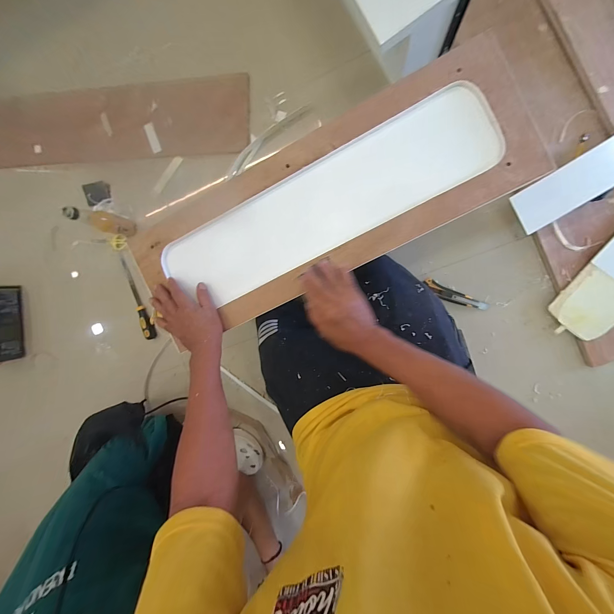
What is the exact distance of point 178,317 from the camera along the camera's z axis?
479mm

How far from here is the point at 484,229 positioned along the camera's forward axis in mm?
658

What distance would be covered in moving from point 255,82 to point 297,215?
0.499 meters

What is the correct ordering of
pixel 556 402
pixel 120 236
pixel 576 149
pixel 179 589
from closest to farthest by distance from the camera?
pixel 179 589 < pixel 576 149 < pixel 556 402 < pixel 120 236

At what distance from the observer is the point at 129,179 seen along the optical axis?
78.4cm

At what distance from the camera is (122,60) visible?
75.1 centimetres

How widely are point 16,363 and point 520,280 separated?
149.7 centimetres

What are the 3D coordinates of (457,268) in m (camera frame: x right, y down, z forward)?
(0.393, -0.101, 0.695)

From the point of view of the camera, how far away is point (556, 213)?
636mm

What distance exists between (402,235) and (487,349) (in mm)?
467

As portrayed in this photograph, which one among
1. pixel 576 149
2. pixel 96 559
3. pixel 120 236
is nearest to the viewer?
pixel 96 559

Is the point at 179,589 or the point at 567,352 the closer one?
the point at 179,589

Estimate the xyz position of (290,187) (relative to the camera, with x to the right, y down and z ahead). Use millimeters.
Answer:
(-30, -218, 486)

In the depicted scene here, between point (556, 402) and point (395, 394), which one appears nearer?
point (395, 394)

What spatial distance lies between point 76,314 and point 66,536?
763 millimetres

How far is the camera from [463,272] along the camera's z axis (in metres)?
0.696

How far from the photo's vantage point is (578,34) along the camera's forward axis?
61.1 centimetres

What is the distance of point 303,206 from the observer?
0.507 metres

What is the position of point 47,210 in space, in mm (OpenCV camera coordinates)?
(-787, -291, 806)

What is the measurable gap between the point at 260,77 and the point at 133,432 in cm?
96.3

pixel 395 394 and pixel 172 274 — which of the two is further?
pixel 172 274

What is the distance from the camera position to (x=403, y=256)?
0.697m

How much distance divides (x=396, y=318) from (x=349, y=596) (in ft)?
1.337
